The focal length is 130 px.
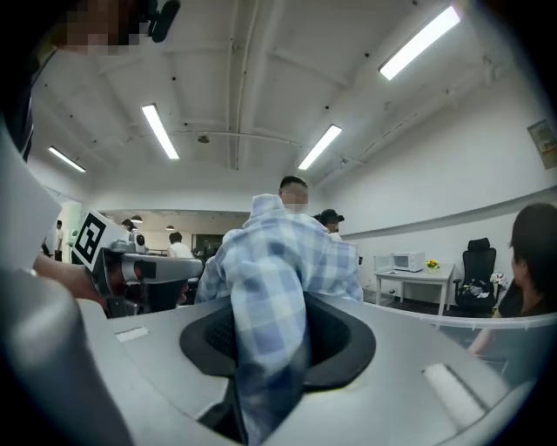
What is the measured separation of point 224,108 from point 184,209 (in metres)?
2.323

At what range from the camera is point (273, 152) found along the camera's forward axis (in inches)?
113.98

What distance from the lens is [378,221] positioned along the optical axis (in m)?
2.359

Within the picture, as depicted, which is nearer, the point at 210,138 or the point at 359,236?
the point at 210,138

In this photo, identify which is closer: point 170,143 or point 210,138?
point 170,143

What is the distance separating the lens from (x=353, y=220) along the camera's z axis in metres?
3.016

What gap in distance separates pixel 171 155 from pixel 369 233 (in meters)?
4.232

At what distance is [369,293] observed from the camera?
2298 mm

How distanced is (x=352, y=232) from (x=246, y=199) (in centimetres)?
281.2

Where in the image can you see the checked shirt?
[279,253]

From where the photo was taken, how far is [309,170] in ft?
11.580

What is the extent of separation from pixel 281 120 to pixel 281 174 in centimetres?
174.0

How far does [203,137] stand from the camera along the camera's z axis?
1.578 meters

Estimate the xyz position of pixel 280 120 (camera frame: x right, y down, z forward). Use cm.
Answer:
(2.9, -190.8, 202.8)

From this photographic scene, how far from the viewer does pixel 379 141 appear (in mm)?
1818

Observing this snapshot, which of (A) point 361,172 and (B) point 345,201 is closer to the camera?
(A) point 361,172

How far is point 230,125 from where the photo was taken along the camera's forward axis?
210.8 cm

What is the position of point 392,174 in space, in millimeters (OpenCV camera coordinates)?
(2167, -970, 1971)
